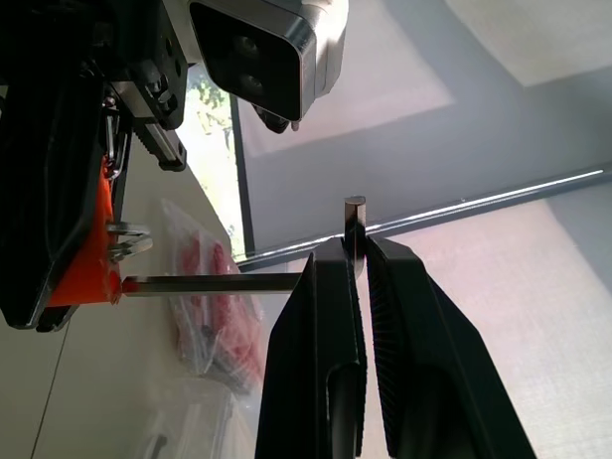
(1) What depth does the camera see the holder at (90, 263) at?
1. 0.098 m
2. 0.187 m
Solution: 1
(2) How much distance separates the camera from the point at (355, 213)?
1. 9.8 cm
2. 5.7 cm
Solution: 1
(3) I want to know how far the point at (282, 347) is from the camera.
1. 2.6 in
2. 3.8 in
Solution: 1
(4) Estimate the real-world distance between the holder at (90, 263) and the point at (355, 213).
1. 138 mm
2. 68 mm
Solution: 2
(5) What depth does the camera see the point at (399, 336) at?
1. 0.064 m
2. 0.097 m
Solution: 1
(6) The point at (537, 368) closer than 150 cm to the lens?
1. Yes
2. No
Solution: 1
